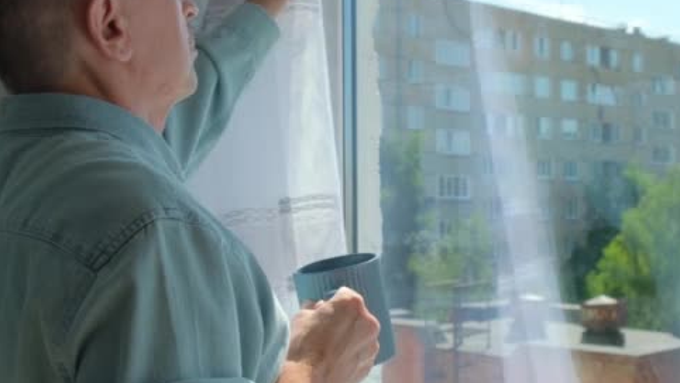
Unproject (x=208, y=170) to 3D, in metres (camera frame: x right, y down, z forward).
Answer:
(-0.15, -0.02, 1.22)

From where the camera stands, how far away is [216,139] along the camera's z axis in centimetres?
119

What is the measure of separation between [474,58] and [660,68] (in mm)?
246

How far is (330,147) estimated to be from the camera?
1213 mm

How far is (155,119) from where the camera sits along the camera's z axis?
0.95 m

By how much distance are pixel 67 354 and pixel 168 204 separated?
0.12 meters

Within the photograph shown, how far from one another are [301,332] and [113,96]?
262 mm

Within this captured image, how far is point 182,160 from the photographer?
1144 mm

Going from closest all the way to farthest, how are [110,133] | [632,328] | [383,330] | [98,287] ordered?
1. [98,287]
2. [110,133]
3. [383,330]
4. [632,328]

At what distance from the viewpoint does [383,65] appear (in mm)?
1438

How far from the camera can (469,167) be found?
1.34 m

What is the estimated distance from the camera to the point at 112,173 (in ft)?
2.48

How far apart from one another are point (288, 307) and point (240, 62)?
278 mm

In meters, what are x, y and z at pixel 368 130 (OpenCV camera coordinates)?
(0.04, -0.08, 1.44)

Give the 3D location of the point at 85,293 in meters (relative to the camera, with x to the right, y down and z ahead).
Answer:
(-0.17, 0.07, 0.72)

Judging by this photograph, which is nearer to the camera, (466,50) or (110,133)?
(110,133)

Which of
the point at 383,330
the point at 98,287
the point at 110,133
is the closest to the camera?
the point at 98,287

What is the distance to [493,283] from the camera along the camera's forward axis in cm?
133

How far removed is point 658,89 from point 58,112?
0.66 meters

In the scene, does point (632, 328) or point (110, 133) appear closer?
point (110, 133)

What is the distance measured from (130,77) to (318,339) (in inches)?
11.1

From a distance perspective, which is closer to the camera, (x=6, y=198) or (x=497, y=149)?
(x=6, y=198)

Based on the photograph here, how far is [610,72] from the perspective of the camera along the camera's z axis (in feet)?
3.92
